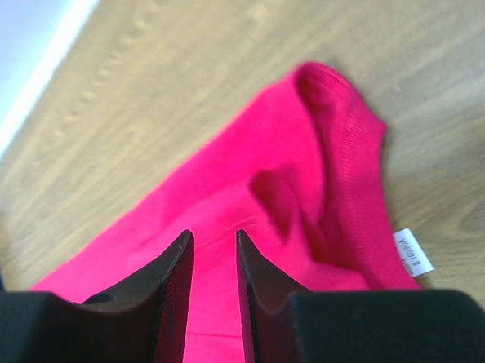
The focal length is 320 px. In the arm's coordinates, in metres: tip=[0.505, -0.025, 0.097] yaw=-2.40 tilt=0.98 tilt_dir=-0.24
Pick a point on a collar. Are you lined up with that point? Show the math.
Collar: pixel (362, 161)
Spot straight below the gripper: (280, 217)
Offset right in the picture ≈ 0.045 m
Offset up in the picture ≈ 0.035 m
Picture right, in the arm's axes = (cos(yaw), sin(yaw)) = (cos(-2.40), sin(-2.40)) = (-0.737, -0.675)
Picture up, in the arm's axes = (-sin(yaw), cos(yaw)) = (0.675, -0.737)
Move = offset right * picture right + offset up * picture up = 0.045 * (-0.737, -0.675) + 0.035 * (0.675, -0.737) = (-0.010, -0.056) m
New position = tip + move = (0.505, -0.025) + (-0.010, -0.056) = (0.495, -0.081) m
Length of the move = sqrt((-0.010)^2 + (-0.056)^2) = 0.057 m
Lined up (within 0.02 m)? 0.057 >= 0.02, so no
